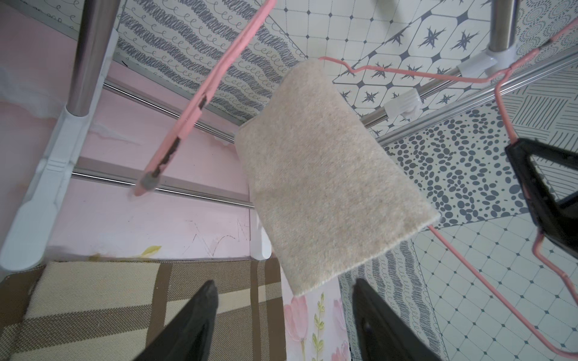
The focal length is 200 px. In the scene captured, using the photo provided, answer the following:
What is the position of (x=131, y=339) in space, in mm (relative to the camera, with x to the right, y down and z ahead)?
(-216, 214, 282)

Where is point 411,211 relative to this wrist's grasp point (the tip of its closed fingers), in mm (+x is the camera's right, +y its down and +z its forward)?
(134, -15, 121)

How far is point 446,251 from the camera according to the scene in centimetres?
60.5

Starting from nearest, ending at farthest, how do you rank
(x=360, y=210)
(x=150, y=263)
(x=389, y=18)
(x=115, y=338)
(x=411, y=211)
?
(x=411, y=211), (x=360, y=210), (x=115, y=338), (x=150, y=263), (x=389, y=18)

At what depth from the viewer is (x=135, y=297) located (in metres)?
0.303

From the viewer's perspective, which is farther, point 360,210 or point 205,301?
point 360,210

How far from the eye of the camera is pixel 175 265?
0.363 meters

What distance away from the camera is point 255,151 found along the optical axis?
1.099 feet

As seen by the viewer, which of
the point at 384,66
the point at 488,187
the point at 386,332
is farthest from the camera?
the point at 488,187

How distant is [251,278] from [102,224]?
296 mm

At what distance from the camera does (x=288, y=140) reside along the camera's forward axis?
1.015ft

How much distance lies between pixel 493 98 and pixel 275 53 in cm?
66.8

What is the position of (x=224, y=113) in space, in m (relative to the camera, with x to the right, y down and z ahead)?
(-0.181, -0.172, 0.594)

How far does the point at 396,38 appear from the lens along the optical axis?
0.452 meters

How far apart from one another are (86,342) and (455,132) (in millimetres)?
967

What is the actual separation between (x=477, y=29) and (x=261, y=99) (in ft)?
1.705

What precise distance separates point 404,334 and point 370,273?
780mm

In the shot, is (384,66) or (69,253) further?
(384,66)

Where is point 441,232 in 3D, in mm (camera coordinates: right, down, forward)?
(480, 164, 623)

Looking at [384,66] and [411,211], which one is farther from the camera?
[384,66]

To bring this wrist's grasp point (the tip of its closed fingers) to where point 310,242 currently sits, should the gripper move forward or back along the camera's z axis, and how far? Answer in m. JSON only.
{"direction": "forward", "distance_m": 0.167}

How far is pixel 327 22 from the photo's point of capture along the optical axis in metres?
0.408

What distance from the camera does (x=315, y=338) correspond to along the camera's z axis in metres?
0.563

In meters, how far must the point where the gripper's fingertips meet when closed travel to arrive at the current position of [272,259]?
0.452

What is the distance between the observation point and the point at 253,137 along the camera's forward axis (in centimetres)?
34.1

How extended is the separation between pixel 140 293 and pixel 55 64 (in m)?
0.376

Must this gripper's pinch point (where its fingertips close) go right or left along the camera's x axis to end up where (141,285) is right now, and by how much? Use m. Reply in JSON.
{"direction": "left", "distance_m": 0.224}
